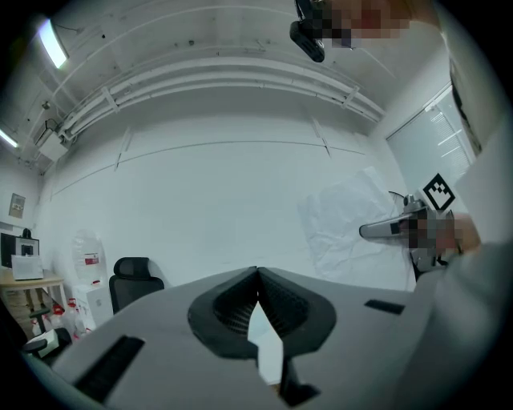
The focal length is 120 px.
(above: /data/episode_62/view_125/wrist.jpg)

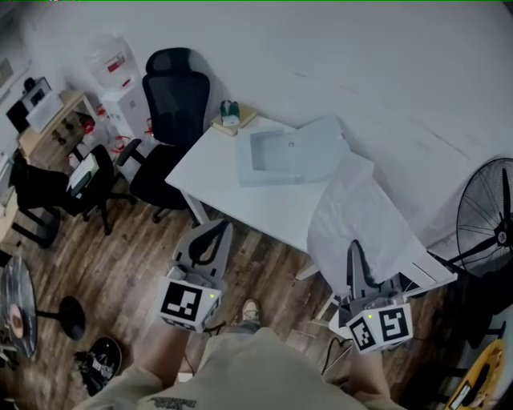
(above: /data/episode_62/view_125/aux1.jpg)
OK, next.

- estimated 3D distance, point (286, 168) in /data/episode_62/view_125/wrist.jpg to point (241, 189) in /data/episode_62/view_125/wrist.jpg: 50.2 cm.
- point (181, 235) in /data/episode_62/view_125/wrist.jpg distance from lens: 85.8 cm.
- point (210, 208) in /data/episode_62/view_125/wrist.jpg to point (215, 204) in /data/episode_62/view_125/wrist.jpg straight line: 5.1 cm.
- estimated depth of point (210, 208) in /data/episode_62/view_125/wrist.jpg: 94.7 cm.
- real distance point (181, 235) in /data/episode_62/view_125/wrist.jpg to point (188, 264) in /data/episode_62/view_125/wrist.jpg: 23.4 cm.
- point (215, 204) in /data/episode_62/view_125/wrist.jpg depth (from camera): 96.0 cm.
